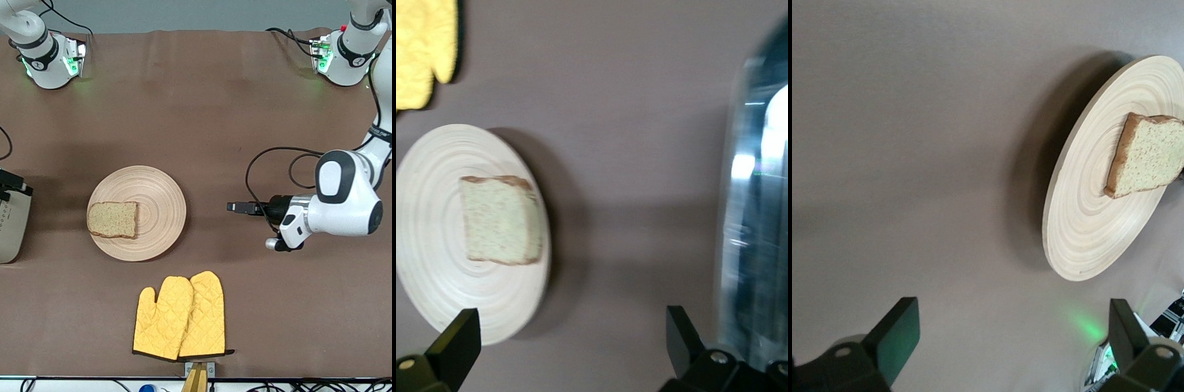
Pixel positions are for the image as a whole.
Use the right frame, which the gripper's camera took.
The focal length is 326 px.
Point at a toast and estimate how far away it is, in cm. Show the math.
Location: (1150, 153)
Edges: (1140, 191), (1164, 114)
Apparent size = sqrt((1164 - 1140)**2 + (191 - 114)**2) = 81 px
Physical size ~ 11.0 cm
Distance from the camera = focal length * physical size / apparent size = 326 * 11.0 / 81 = 44.3 cm
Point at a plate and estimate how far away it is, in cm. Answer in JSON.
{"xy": [1090, 208], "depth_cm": 43.6}
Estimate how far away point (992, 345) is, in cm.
43.7
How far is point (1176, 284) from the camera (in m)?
1.225
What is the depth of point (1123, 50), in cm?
36.8
